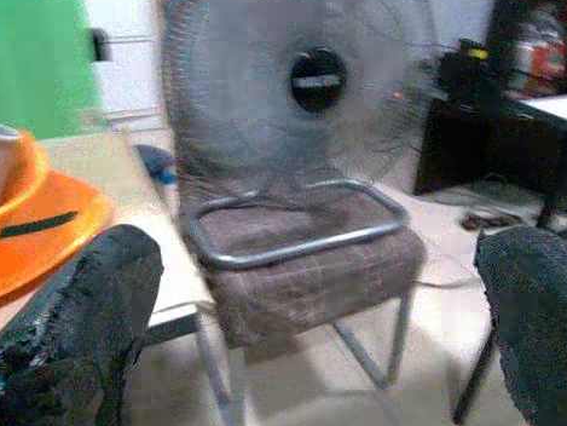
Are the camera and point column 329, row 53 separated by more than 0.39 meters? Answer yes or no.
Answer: yes
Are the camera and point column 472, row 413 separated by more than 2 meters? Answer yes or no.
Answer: no
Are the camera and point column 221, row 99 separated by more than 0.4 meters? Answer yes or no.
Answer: yes
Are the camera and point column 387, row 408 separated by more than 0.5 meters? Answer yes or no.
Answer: yes
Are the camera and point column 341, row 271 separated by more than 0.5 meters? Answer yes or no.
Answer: yes
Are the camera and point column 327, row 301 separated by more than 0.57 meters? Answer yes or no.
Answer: yes
